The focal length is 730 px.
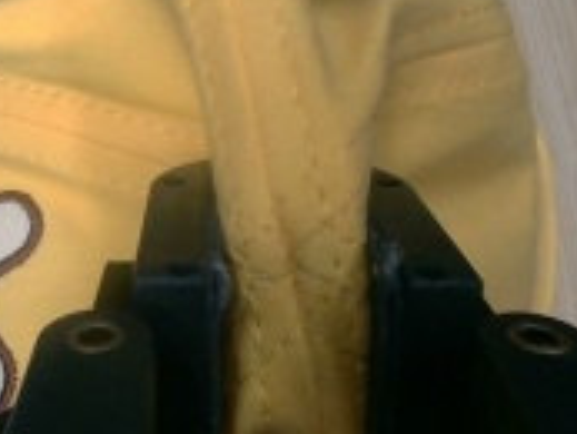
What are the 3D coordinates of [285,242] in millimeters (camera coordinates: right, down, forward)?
(-1, 3, 87)

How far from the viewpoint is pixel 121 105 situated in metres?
0.12

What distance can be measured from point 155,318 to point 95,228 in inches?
1.77

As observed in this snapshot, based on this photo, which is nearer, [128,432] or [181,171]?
[128,432]

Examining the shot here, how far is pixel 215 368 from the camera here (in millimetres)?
80

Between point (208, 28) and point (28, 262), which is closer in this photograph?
point (208, 28)

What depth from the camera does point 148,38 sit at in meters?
0.12

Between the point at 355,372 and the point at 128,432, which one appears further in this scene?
the point at 355,372

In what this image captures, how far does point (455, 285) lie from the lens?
3.13 inches

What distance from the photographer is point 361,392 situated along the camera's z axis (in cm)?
9.0

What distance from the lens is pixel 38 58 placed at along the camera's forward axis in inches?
4.82

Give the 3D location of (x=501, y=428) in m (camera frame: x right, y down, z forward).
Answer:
(0.019, 0.019, 0.069)

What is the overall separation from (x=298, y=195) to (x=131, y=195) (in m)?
0.04

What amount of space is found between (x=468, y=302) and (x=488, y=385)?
1.0cm

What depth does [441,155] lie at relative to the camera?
0.15m

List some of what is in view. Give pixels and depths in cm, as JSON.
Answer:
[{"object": "hat", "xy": [48, 128], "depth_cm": 12.2}]

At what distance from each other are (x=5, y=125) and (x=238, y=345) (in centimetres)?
6.5

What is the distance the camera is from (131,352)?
2.71 inches
